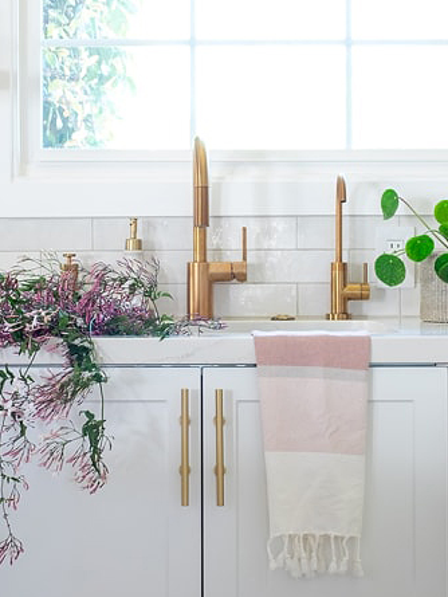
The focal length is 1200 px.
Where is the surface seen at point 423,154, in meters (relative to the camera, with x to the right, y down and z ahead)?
(0.48, -0.35, 2.92)

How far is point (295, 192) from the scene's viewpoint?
285cm

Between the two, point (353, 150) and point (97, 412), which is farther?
point (353, 150)

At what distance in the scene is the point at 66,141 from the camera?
9.58 feet

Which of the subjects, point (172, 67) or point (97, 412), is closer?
point (97, 412)

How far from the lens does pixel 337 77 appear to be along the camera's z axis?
2.95 m

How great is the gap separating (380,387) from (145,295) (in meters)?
0.61

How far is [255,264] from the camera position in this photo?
2.86 metres

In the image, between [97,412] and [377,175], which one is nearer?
[97,412]

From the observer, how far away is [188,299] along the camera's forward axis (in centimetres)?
274

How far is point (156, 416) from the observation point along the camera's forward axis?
88.0 inches

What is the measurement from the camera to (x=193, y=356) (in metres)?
2.22

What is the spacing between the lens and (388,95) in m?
2.95

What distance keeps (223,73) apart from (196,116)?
13cm

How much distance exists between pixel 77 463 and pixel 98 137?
0.99m

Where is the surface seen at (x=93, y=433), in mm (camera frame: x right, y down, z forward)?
(-235, 243, 2173)

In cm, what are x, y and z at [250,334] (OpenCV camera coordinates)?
(5, 7, 225)

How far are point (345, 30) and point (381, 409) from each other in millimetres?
1113

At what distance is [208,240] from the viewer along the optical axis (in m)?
2.85

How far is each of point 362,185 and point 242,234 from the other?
32cm

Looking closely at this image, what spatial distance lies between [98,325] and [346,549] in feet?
2.02
